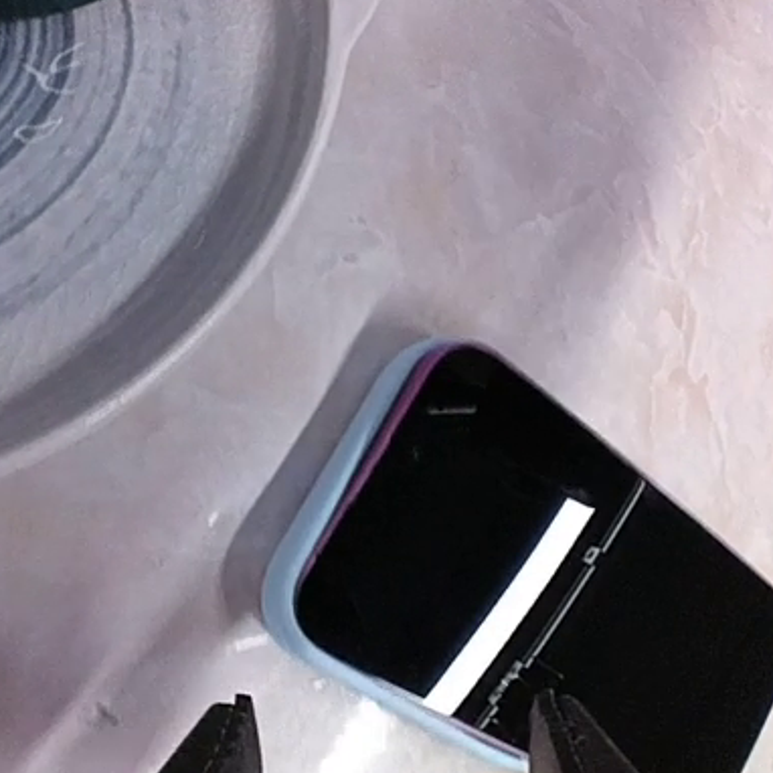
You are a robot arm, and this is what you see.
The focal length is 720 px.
Query: how far away is the phone from the gripper's fingertips in x, y and z? use centimetres and camera axes x right, y down, z forward, measuring from the fingertips.
Result: (1.7, -1.4, 5.0)
